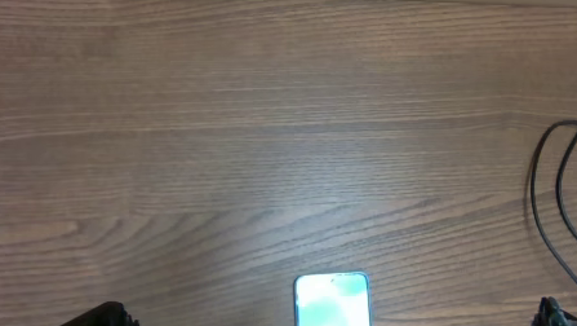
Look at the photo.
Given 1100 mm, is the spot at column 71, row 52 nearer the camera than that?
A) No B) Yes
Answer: B
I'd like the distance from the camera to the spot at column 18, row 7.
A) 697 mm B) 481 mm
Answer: B
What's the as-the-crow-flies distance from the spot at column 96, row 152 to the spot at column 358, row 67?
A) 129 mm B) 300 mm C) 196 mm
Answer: B
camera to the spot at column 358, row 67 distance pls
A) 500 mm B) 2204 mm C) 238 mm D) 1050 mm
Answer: A
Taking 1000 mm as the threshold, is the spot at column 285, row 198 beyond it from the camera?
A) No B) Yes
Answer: A
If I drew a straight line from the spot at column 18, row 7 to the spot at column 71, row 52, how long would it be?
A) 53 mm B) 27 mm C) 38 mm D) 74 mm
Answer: D
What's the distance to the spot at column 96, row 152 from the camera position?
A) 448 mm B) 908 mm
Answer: A
